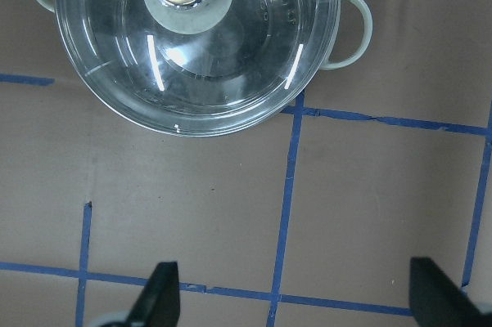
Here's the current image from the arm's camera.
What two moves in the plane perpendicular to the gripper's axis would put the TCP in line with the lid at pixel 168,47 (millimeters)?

116 to the left, 120 up

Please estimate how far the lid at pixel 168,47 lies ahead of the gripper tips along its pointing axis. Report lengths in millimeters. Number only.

266

